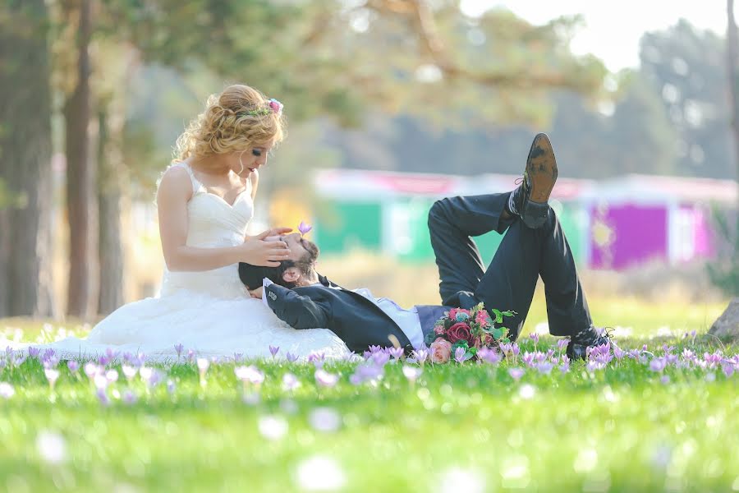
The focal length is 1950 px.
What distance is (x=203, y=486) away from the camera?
402 cm

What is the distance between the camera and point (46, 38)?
21.7m

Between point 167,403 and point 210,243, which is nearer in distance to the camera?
point 167,403

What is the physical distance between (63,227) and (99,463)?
2367 cm

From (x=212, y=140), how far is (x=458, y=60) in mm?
21745

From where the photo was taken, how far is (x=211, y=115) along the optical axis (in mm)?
10648

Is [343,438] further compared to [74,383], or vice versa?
[74,383]

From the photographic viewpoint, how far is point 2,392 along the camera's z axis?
655cm

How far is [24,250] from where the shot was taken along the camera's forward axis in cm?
2267

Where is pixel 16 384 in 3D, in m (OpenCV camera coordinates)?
(-1.37, 0.53, 7.55)

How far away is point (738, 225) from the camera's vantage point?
2336 centimetres

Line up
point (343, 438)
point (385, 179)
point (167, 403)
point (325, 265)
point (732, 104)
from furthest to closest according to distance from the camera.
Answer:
point (385, 179) > point (325, 265) > point (732, 104) > point (167, 403) > point (343, 438)

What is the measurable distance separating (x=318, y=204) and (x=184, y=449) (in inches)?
2727

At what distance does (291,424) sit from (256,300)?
514cm

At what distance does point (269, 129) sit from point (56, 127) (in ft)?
149

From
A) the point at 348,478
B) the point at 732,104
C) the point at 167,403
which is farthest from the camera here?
the point at 732,104

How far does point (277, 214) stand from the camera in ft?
238

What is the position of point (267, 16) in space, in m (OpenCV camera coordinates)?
(-1.24, -2.80, 23.72)

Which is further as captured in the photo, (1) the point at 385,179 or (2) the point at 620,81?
(1) the point at 385,179

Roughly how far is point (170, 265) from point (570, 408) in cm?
482

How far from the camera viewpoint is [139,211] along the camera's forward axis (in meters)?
68.1

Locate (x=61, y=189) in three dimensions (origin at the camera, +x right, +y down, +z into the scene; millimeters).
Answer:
(-4753, -882, 30156)

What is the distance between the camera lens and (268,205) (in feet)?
254
